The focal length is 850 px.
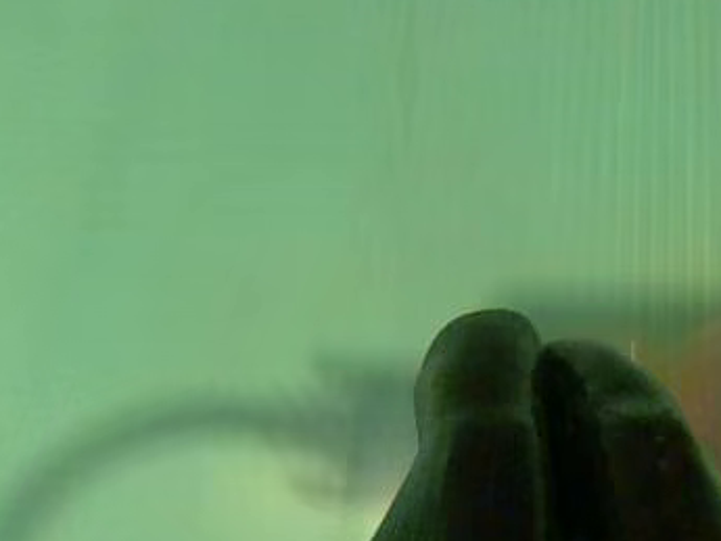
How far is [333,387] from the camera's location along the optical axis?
121mm

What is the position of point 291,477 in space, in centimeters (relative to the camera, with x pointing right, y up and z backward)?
(-0.9, -2.9, -11.6)

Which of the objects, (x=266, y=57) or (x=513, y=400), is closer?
(x=513, y=400)

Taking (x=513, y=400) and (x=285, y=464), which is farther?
(x=285, y=464)

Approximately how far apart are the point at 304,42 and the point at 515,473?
0.354 feet

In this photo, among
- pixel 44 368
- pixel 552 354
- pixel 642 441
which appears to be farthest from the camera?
pixel 44 368

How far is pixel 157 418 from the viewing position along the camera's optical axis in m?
0.125

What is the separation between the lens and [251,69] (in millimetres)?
155

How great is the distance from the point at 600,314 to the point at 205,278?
61 mm

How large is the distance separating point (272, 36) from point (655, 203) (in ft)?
0.246

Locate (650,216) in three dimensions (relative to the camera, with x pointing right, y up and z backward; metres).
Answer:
(0.045, 0.008, -0.127)

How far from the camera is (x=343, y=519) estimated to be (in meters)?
0.112

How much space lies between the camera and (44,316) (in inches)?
5.46

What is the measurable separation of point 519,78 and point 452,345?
0.174 feet

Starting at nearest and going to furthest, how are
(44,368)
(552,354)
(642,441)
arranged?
(642,441) < (552,354) < (44,368)

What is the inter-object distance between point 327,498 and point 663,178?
0.071m

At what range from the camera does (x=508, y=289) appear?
0.406ft

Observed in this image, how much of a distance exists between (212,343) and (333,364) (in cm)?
1.9

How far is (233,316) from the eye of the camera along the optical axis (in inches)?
5.13

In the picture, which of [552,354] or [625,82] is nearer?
[552,354]

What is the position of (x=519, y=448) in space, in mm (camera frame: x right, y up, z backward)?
(14, -15, -70)

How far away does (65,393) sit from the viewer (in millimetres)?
131

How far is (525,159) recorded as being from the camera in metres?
0.134
